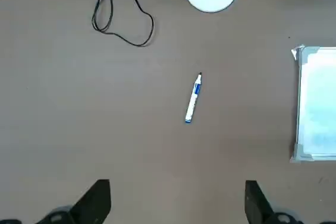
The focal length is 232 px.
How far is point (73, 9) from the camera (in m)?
0.605
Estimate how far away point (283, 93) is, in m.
0.604
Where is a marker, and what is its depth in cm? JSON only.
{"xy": [193, 98], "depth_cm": 60.5}
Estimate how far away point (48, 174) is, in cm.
65.0
